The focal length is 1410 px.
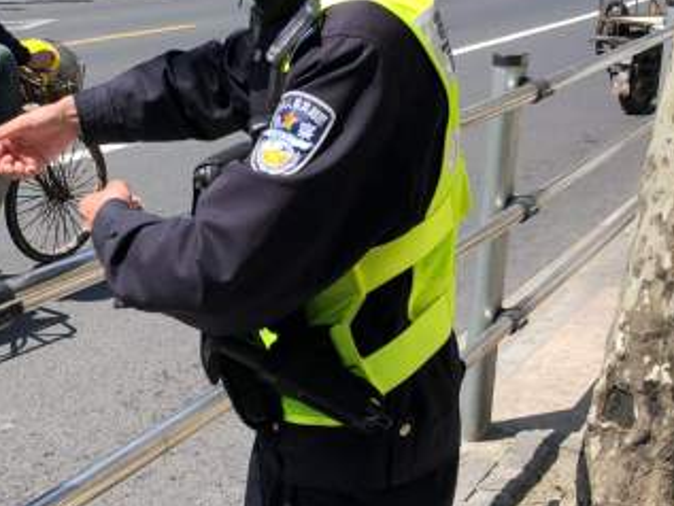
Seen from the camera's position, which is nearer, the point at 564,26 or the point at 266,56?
the point at 266,56

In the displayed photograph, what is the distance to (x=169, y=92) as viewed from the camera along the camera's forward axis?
232cm

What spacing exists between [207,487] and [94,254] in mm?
2723

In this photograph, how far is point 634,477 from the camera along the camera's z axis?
3.93m

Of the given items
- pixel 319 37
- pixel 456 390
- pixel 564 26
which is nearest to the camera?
pixel 319 37

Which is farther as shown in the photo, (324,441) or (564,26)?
(564,26)

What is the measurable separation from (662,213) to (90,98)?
6.73 feet

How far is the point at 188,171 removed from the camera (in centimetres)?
870

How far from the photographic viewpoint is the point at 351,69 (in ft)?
5.54

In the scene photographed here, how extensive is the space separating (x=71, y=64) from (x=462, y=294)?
107 inches

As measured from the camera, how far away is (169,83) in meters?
2.32

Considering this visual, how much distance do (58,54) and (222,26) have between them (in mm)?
9658

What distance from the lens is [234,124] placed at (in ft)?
7.67

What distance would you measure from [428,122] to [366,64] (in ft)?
0.41

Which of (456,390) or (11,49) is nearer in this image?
(456,390)

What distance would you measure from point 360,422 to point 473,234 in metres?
2.02

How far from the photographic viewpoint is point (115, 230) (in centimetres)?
180

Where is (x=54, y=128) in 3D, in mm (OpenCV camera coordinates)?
(-461, -203, 2268)

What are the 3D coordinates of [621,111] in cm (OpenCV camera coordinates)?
(251, -125, 1278)

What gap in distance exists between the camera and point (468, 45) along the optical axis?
1629 centimetres

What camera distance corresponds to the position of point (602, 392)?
4028mm

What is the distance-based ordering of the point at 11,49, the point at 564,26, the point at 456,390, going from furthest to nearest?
the point at 564,26
the point at 11,49
the point at 456,390

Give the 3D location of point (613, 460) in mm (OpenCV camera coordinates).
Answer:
(756, 571, 3961)
